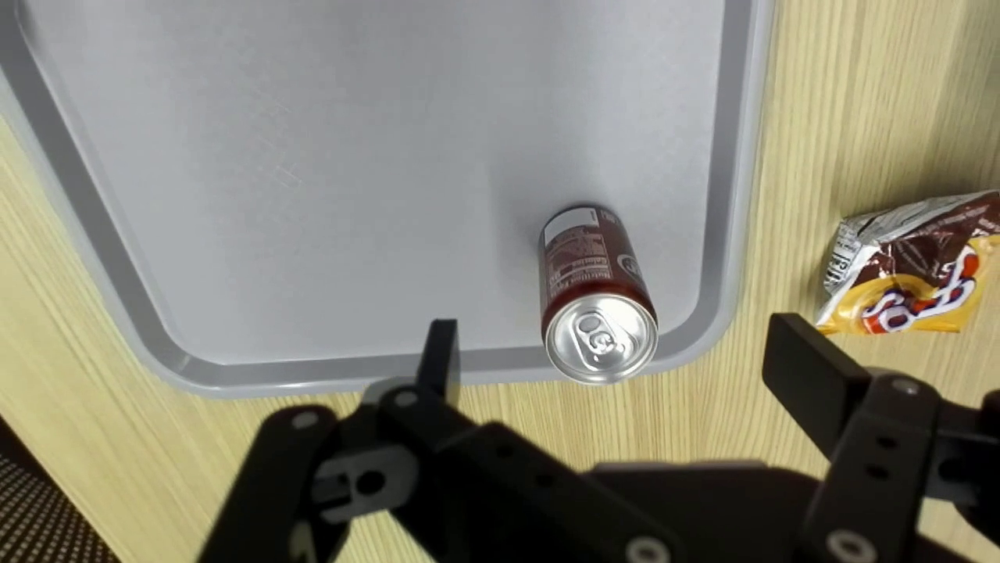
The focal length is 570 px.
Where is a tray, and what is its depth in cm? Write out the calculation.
Position in the image: (351, 156)
Edge pixels: (51, 199), (749, 199)
Apparent span = 749 - 51 = 698 px
Real span: about 41.4 cm
Depth = focal length * real span / apparent span = 570 * 41.4 / 698 = 33.8 cm
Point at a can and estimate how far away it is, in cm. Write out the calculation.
Position in the image: (587, 265)
Edge pixels: (541, 313), (642, 276)
Apparent span = sqrt((642 - 541)^2 + (313 - 276)^2) = 108 px
Real span: about 5.4 cm
Depth = focal length * real span / apparent span = 570 * 5.4 / 108 = 28.5 cm
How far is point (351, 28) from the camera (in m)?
0.304
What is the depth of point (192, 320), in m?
0.403
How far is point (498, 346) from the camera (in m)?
0.409
